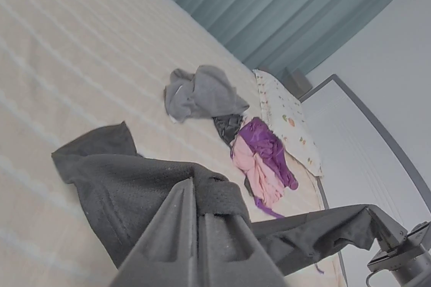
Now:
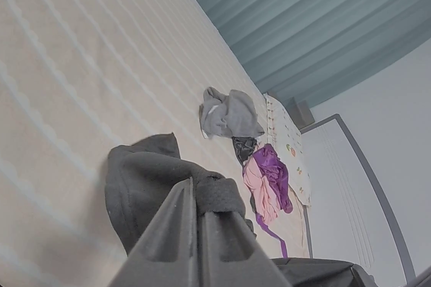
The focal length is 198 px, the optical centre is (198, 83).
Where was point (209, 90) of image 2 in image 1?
[177, 72]
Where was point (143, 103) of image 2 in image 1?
[86, 95]
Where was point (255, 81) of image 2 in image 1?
[242, 59]
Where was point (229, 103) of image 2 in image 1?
[196, 79]
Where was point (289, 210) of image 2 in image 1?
[294, 186]
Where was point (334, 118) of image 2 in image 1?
[332, 80]
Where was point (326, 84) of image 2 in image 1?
[317, 46]
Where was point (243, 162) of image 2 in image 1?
[230, 143]
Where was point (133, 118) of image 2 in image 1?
[72, 113]
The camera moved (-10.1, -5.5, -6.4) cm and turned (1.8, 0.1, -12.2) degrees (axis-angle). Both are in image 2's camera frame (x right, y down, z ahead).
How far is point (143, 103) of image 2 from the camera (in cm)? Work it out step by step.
In image 1: (86, 95)
Lens distortion: too large to triangulate
Estimated depth ~ 41.6 cm
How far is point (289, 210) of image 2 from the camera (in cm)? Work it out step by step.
In image 1: (294, 186)
Lens distortion: too large to triangulate
Estimated depth ~ 59.7 cm
